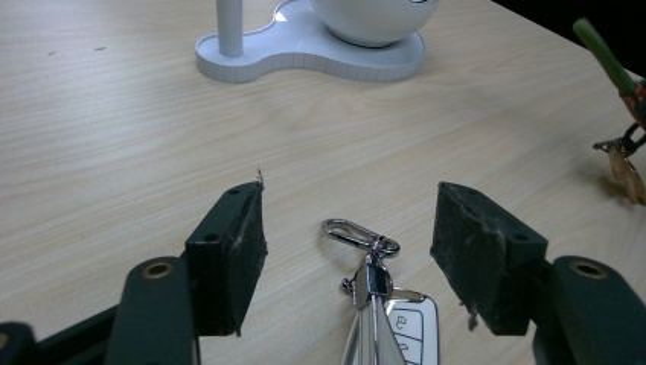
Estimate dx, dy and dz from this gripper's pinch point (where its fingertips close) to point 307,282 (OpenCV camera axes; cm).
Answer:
(-1.8, 4.3, 5.4)

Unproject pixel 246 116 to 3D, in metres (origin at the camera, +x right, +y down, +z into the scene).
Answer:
(-0.057, -0.049, 0.245)

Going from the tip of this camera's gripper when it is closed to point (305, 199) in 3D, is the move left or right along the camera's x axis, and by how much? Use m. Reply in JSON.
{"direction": "left", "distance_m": 0.020}

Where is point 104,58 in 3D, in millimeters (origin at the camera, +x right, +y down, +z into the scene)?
(-174, -99, 261)

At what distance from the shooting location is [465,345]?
0.526 feet

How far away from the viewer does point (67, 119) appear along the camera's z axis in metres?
0.210

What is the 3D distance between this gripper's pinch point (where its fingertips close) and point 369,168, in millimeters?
123

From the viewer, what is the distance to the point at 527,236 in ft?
0.228

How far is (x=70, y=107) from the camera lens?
0.713 ft

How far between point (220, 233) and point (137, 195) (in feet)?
0.449

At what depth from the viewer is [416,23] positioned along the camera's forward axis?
30.5 cm

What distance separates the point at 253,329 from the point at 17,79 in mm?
237

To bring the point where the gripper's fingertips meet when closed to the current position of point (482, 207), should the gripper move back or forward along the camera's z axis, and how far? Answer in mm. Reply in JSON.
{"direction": "back", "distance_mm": 30}

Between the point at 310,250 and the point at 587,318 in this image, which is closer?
the point at 587,318

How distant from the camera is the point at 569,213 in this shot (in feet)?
0.792

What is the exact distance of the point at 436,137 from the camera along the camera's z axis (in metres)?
0.274

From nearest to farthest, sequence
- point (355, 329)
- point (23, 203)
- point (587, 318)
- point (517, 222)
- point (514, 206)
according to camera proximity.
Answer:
point (587, 318)
point (517, 222)
point (355, 329)
point (23, 203)
point (514, 206)

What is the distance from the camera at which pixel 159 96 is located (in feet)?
0.793

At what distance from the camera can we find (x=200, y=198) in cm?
18.9

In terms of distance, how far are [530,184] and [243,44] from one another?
258mm

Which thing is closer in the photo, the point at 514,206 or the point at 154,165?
the point at 154,165

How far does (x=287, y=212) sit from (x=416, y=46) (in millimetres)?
261

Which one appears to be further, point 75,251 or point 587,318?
point 75,251

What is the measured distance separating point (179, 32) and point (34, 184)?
19.8cm

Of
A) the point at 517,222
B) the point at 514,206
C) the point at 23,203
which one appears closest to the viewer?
the point at 517,222

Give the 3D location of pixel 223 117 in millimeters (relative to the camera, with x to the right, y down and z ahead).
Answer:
(-72, -47, 240)

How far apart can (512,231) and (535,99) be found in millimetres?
354
